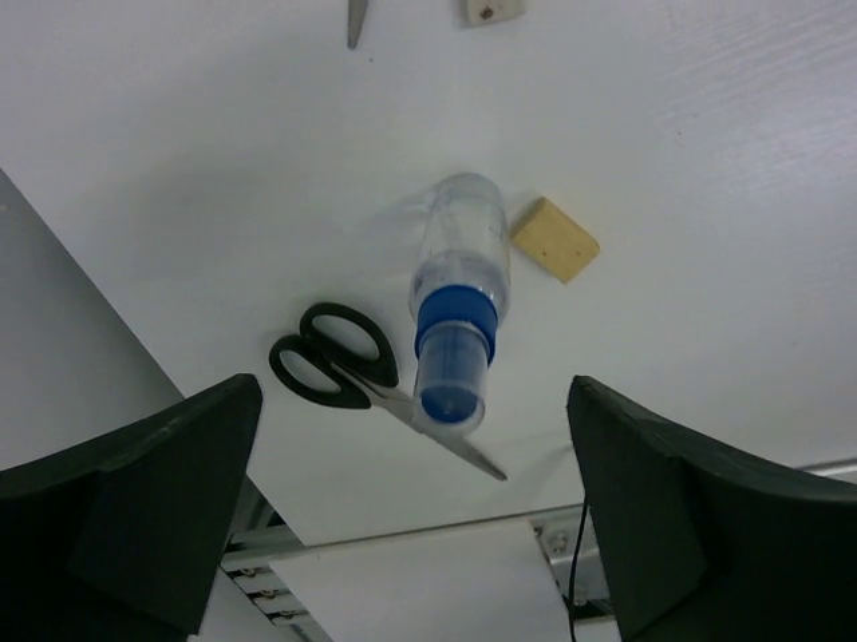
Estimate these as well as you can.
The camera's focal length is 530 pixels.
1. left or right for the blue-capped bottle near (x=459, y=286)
For the blue-capped bottle near (x=459, y=286), it's right.
